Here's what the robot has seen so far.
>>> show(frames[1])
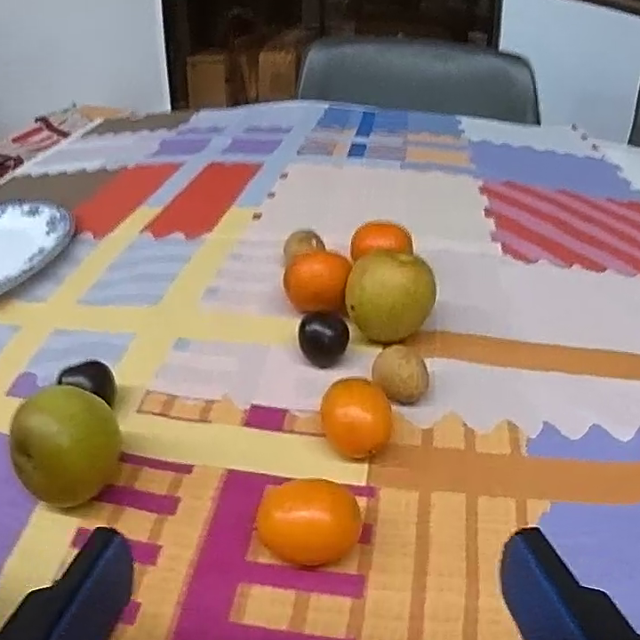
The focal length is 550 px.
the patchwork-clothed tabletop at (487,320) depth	31 cm
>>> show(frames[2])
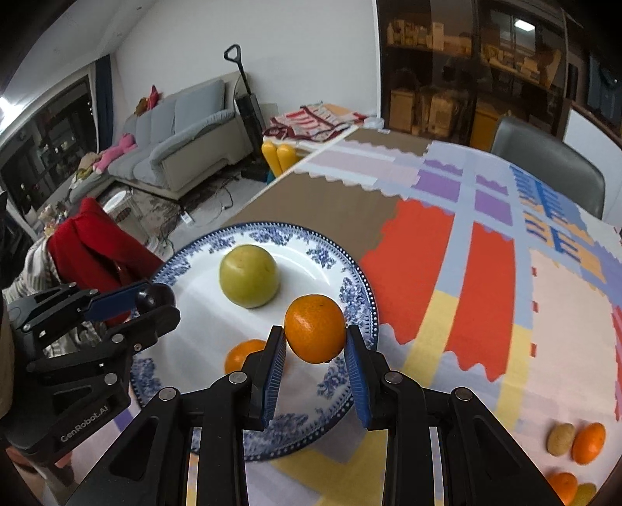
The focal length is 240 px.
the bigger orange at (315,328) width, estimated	3 cm
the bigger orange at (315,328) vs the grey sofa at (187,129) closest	the bigger orange
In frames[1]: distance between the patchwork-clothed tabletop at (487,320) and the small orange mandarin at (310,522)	19 cm
